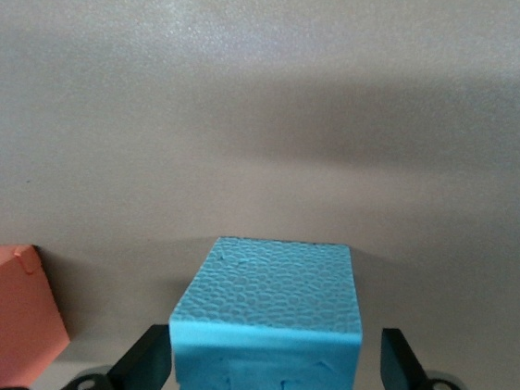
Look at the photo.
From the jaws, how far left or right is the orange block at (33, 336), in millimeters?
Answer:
Left 113 mm.
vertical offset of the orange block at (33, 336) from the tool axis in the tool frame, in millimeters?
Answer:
Up 3 mm.
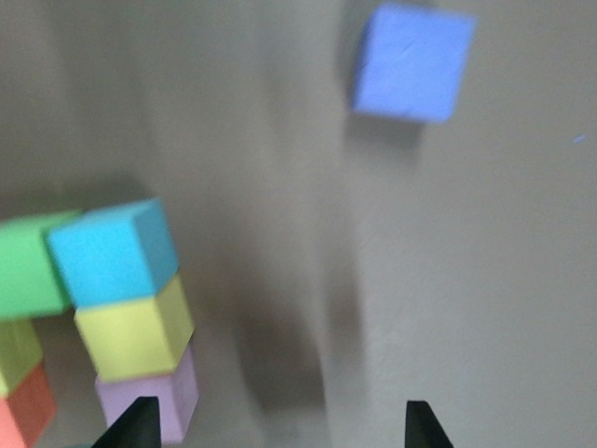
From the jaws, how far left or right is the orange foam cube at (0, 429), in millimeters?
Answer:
Left 238 mm.
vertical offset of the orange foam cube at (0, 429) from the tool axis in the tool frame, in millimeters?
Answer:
Down 85 mm.
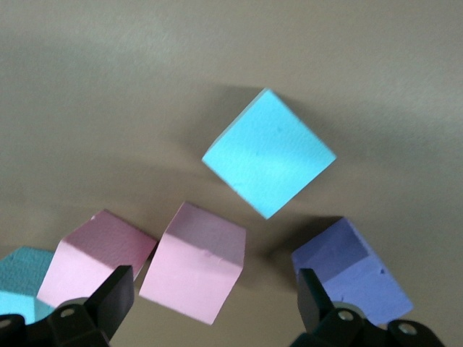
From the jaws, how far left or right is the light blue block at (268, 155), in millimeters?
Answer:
Right 31 mm.
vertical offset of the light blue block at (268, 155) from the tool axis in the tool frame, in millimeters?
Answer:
Up 74 mm.
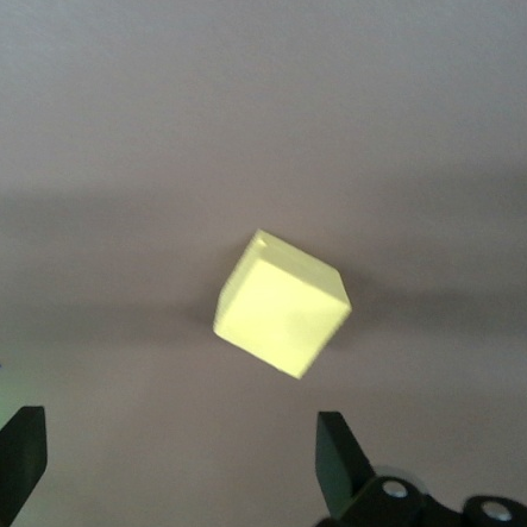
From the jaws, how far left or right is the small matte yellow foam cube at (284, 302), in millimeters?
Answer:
Right 54 mm.
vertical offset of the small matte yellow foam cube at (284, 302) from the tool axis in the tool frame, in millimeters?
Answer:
Up 27 mm.
